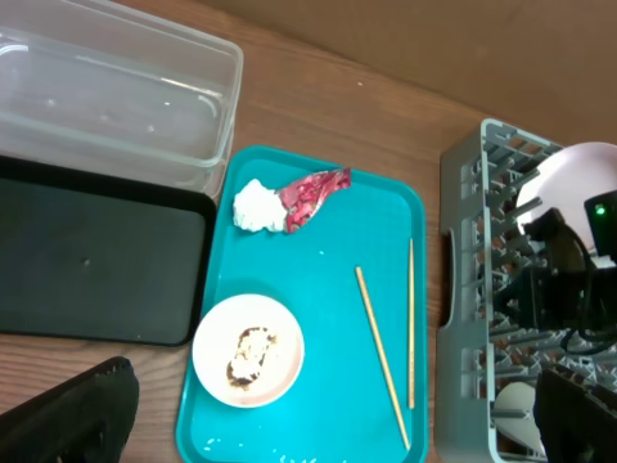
camera-nearest of the point at (262, 43) and the point at (382, 319) = The point at (382, 319)
the point at (369, 427) range from camera = 51 cm
range offset the point at (590, 367) behind the point at (55, 230) = 13 cm
camera depth of the point at (17, 187) = 50 cm
